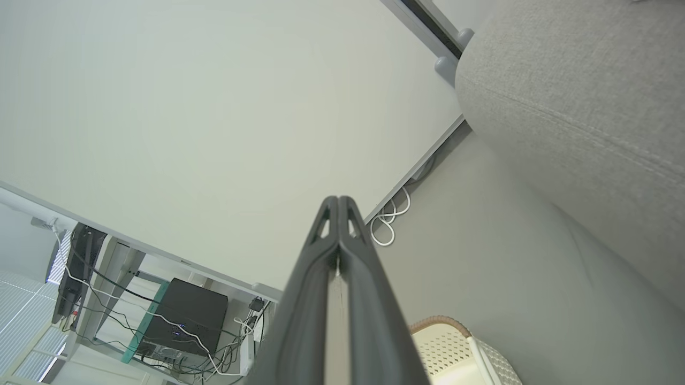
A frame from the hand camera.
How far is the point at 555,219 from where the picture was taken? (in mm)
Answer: Looks like 486 mm.
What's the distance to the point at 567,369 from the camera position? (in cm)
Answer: Roughly 36.9 cm.
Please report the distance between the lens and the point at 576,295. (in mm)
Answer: It's about 405 mm away.
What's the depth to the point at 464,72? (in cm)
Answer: The camera is 37.0 cm from the point at 464,72.
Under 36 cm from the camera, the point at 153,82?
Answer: no
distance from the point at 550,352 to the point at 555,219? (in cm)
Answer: Roughly 23.4 cm in a straight line.
